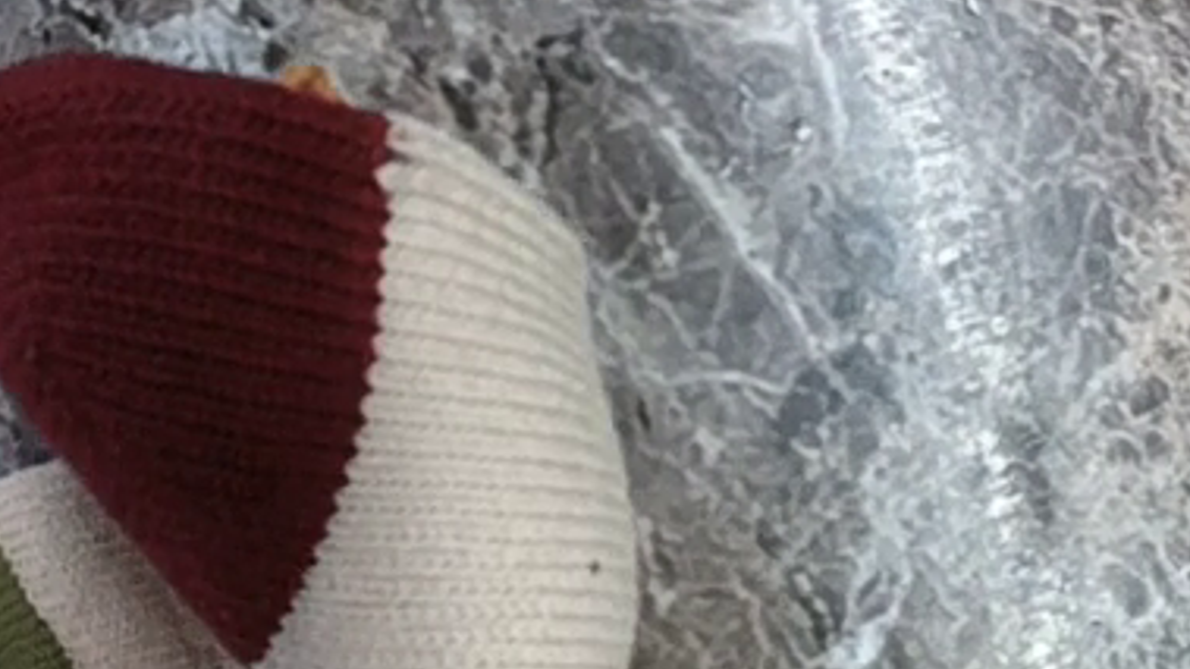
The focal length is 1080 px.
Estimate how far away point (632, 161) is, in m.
0.118
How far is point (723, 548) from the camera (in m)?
0.111
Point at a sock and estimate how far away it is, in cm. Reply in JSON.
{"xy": [293, 331], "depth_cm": 7.2}
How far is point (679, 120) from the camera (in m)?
0.118
